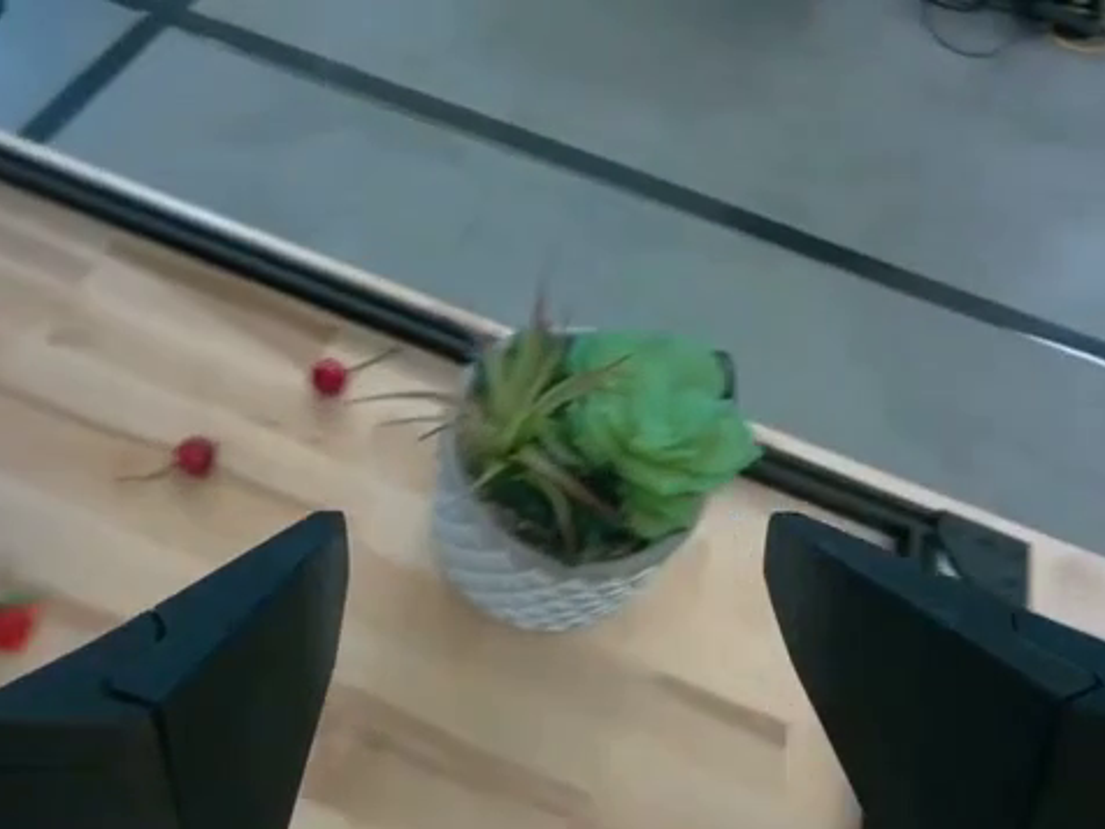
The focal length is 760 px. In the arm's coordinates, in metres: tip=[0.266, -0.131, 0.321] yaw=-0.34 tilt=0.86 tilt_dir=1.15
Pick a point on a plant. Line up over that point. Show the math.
Plant: pixel (579, 474)
Going straight down, the gripper lands at: (469, 744)
Error right in the image ≈ 0.037 m
Error up in the image ≈ 0.091 m
Image right, in the arm's axes = (cos(yaw), sin(yaw)) = (cos(-0.34), sin(-0.34)) = (0.943, -0.333)
Image up, in the arm's axes = (-sin(yaw), cos(yaw)) = (0.333, 0.943)
Move = error right × image right + error up × image up = 0.037 × (0.943, -0.333) + 0.091 × (0.333, 0.943) = (0.065, 0.073) m
New position = tip + move = (0.266, -0.131) + (0.065, 0.073) = (0.331, -0.058) m
Length of the move = √(0.065² + 0.073²) = 0.098 m
Already lined up (within 0.02 m)? 0.098 ≥ 0.02, so no
